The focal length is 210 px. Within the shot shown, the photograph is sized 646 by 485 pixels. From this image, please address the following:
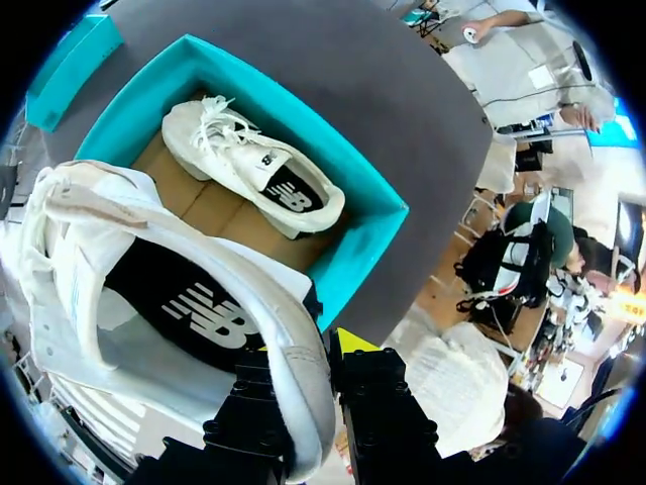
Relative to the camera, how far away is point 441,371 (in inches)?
17.54

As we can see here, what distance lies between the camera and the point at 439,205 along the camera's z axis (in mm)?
420

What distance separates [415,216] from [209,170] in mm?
373

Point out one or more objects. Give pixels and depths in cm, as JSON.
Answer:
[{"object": "shoebox", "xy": [374, 237], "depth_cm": 24.2}]

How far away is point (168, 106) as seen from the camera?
21.4cm

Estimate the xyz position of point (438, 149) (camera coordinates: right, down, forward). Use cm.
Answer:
(27.4, -23.0, 40.6)

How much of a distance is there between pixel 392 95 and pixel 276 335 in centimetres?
49.1

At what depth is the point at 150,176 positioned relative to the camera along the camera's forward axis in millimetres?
245

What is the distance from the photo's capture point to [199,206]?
27.9cm

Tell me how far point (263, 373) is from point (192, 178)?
1.000 feet

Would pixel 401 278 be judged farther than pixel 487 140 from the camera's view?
No

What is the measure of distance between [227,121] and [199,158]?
5.4 centimetres

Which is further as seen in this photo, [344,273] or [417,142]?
[417,142]

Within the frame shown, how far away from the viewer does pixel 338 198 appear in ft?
0.728

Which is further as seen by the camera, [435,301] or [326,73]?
[435,301]

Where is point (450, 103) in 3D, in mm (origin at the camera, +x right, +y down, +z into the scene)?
(362, -403, 413)

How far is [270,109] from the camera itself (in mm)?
212

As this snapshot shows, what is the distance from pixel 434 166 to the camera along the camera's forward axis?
406 mm
